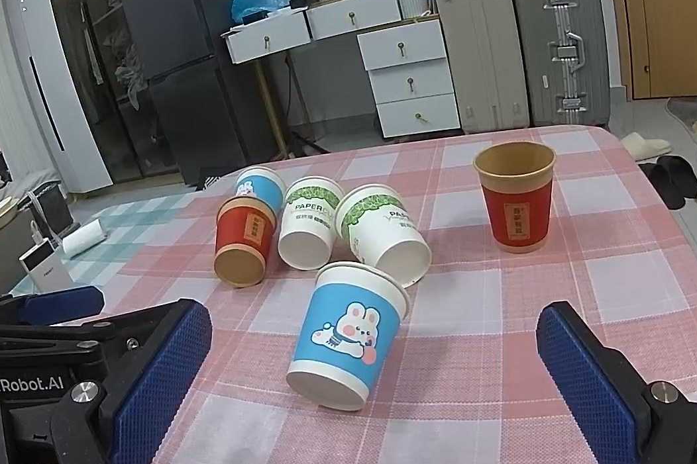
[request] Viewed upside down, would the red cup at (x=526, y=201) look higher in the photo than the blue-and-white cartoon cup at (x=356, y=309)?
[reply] no
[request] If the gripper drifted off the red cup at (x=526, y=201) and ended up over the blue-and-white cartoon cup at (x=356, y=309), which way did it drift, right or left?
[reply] left
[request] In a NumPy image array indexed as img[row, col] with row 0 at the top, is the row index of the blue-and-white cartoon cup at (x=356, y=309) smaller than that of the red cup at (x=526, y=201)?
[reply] no
